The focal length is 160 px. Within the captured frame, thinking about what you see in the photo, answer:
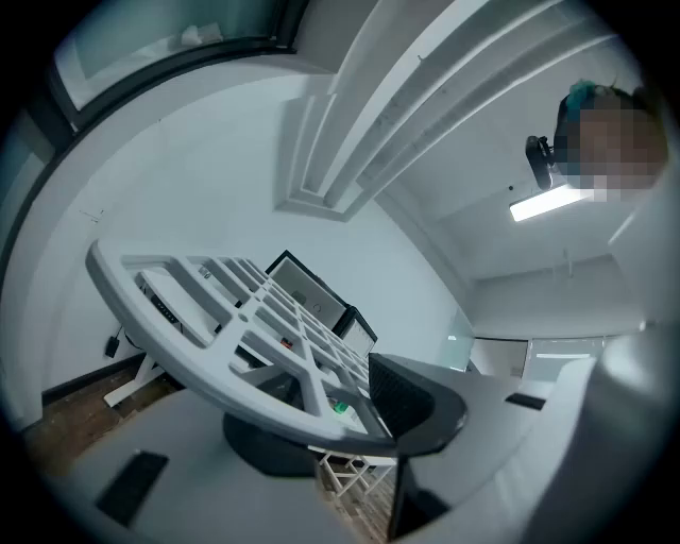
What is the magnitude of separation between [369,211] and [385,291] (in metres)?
0.873

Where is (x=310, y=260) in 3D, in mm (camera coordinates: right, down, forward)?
(-253, -106, 1254)

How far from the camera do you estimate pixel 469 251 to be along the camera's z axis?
224.3cm

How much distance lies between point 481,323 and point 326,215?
2890 mm

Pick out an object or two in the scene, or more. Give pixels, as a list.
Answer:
- shelf [214,309]

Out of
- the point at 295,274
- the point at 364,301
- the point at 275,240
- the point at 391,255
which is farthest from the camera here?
the point at 391,255

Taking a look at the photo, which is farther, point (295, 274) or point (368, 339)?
point (368, 339)

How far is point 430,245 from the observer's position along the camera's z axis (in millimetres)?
2148

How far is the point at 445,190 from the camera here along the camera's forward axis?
68.39 inches

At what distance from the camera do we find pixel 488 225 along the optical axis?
1726mm

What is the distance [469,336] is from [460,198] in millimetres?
2054

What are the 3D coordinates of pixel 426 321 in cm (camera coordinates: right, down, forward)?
(96.5, 54.5, 168.2)

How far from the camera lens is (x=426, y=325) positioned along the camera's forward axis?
167.2cm

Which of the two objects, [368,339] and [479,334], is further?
[479,334]

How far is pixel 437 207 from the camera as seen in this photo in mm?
2005

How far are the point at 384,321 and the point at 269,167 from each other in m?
1.471

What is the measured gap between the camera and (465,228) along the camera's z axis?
78.98 inches

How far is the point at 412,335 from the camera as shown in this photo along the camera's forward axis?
1549mm
